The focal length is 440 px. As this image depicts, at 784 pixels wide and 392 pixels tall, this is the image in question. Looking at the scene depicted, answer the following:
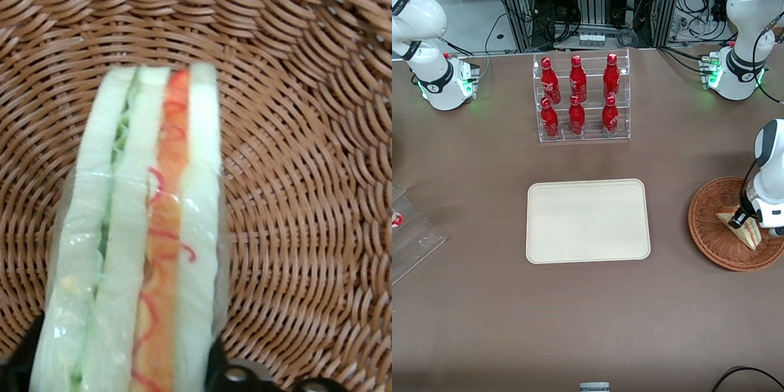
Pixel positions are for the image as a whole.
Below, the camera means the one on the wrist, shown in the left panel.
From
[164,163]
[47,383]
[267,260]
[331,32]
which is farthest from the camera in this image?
[267,260]

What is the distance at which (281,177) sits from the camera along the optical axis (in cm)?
21.3

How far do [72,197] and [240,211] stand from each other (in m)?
0.093

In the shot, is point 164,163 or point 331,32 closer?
point 164,163

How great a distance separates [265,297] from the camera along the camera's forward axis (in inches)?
8.81

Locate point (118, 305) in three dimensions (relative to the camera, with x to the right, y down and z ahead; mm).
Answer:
(-23, 32, 127)

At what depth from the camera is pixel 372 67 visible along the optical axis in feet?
0.589

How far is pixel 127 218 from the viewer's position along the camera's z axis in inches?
5.58

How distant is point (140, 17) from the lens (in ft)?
0.653

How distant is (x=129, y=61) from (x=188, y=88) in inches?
1.86

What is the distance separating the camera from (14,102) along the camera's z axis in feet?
0.656

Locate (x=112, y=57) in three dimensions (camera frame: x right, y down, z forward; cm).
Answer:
(-3.8, -6.4, 20.0)

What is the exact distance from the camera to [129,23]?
19.9 cm

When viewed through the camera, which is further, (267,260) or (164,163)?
(267,260)

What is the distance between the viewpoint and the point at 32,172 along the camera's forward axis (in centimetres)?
20.7

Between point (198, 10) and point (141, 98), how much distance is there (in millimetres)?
56

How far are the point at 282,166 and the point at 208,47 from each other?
6.5 cm
